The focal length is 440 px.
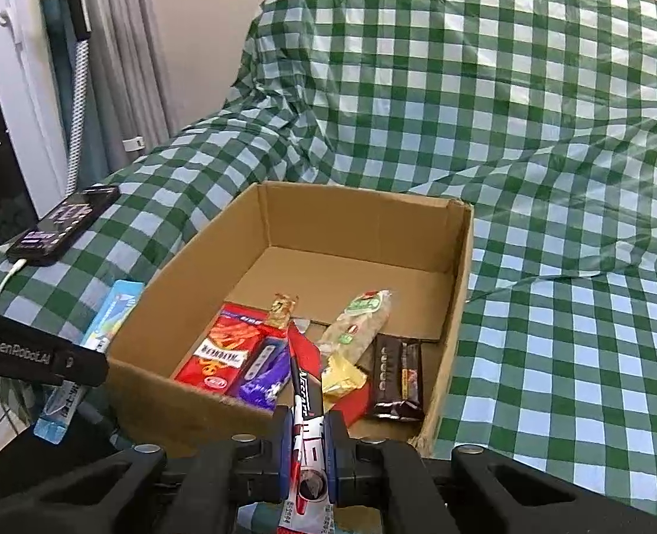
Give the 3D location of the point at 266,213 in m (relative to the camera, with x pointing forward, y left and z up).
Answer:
(0.603, 0.085, 0.074)

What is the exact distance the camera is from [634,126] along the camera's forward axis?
57.1cm

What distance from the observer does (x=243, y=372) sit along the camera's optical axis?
42.4cm

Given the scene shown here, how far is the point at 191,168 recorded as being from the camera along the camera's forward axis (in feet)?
1.934

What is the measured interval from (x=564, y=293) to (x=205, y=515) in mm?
597

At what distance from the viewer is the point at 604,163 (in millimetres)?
605

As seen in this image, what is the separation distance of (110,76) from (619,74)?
101.0cm

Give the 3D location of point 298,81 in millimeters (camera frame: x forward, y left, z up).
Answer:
(804, 55, 361)

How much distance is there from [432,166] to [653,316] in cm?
44.4

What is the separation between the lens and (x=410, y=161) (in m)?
0.769

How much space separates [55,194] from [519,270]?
117.9 cm

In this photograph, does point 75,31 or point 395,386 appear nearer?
point 395,386

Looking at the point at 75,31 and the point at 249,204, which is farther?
the point at 75,31

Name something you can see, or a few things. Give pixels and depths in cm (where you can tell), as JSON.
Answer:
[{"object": "phone", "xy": [68, 225], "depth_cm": 43.4}, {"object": "cardboard box", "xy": [458, 297]}]

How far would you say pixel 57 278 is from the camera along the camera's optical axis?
0.387m

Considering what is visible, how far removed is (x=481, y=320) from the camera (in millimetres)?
527

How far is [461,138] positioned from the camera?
731mm

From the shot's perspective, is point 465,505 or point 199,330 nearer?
point 465,505
